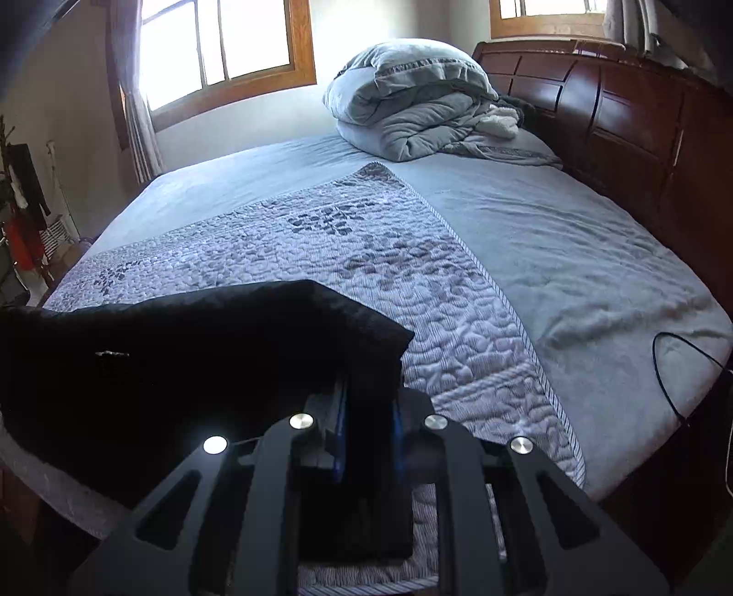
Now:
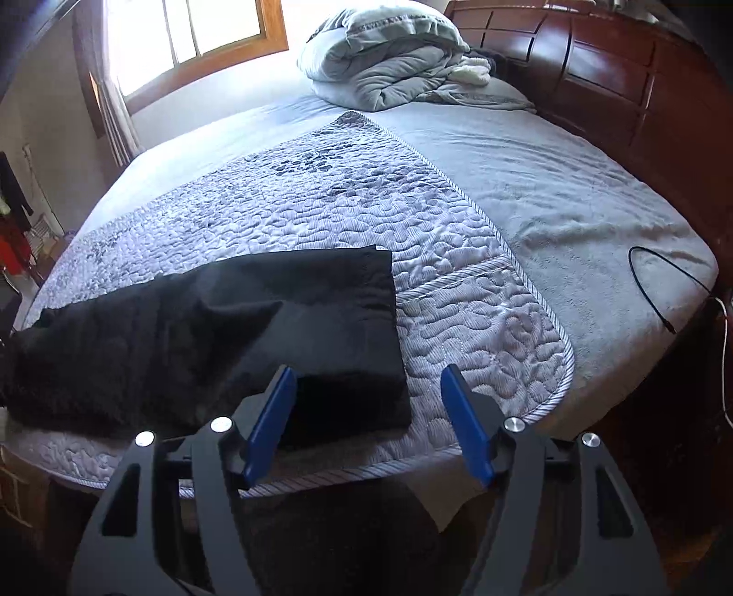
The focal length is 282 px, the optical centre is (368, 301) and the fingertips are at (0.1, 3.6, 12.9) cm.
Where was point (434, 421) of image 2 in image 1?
[435, 550]
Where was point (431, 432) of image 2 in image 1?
[430, 559]
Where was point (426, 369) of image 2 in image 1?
[433, 497]
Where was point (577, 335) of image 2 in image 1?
[590, 450]
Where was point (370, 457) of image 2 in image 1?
[368, 578]
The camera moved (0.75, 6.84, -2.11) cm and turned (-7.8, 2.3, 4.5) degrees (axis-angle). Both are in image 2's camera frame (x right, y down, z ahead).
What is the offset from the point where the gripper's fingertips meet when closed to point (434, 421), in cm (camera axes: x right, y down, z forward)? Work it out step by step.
Same point in image 1: (435, 550)
Lens distortion: too large to triangulate
Estimated depth ~ 18.3 cm
Right of the camera ~ 4.7 cm
Down from the camera ~ 8.5 cm
From the fingertips = (right, down, depth) - fingertips = (4.7, 8.5, 18.3) - (0.1, 3.6, 12.9) = (4.6, 4.9, 5.4) cm
Is that point where the fingertips would close? no
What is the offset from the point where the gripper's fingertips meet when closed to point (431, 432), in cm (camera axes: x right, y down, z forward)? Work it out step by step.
Same point in image 1: (430, 559)
Lens distortion: too large to triangulate
Estimated depth ~ 17.8 cm
Right of the camera ~ 4.4 cm
Down from the camera ~ 9.1 cm
From the fingertips = (right, down, depth) - fingertips = (4.4, 9.1, 17.8) - (0.1, 3.6, 12.9) = (4.3, 5.5, 4.9) cm
Is that point where the fingertips would close? no
